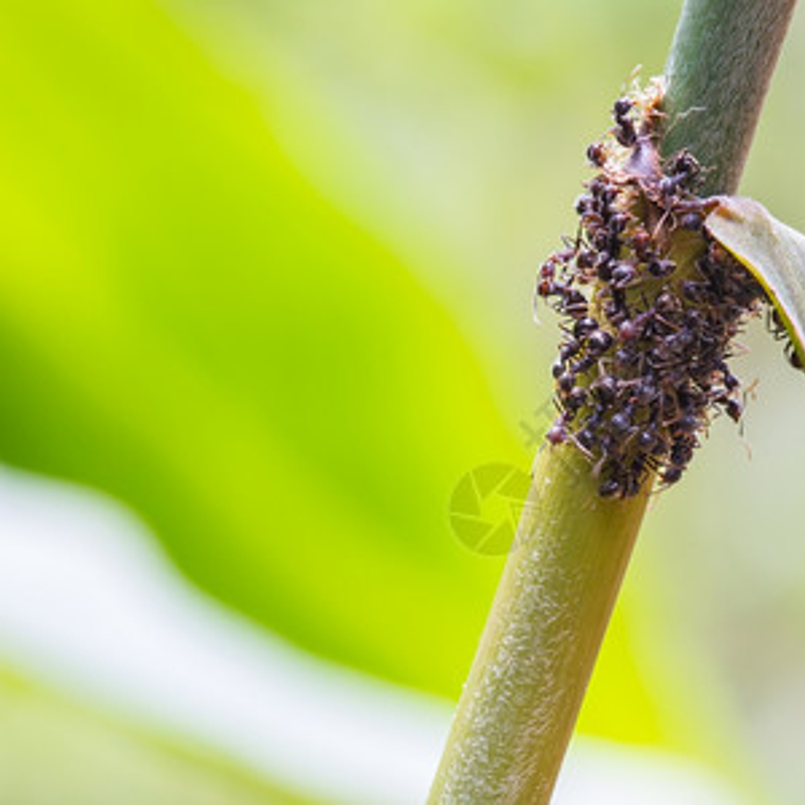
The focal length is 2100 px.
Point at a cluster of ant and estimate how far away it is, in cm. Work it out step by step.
Location: (642, 312)
Opposite edges: (637, 492), (645, 97)
Span in the image = √((645 - 637)² + (492 - 97)²) = 395 px
True span ≈ 4.2 cm
Distance = focal length × true span / span in the image = 2100 × 4.2 / 395 = 22.3 cm
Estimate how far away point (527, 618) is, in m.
0.21
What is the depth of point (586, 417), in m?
0.23
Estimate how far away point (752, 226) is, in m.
0.20
